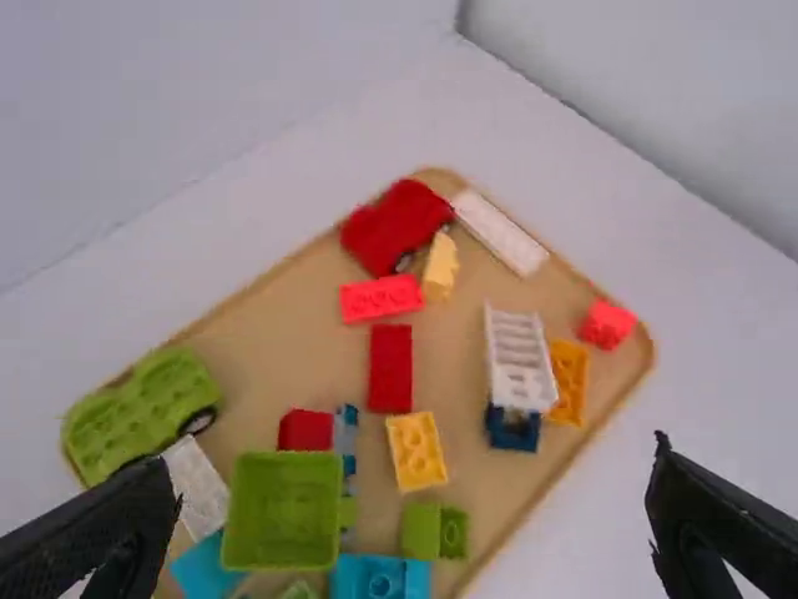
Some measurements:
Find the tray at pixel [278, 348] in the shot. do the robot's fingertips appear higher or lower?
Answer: Lower.
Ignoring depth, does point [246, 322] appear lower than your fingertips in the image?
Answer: No.
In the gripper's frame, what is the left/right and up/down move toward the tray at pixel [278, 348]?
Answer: Left: 101 mm, down: 122 mm.
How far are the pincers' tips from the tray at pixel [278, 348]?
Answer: 296 mm.
